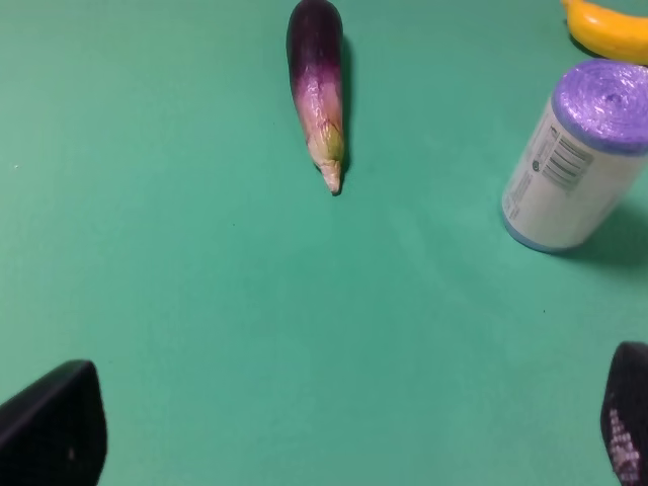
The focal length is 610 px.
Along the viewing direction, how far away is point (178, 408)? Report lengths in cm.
The depth is 34.4 cm.
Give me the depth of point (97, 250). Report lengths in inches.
Around 15.6 in.
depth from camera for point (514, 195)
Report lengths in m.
Roughly 0.396 m from the viewpoint.
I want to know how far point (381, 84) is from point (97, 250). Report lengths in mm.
~248 mm
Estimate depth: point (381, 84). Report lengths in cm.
The camera is 48.7 cm from point (381, 84).
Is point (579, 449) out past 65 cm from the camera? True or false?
false
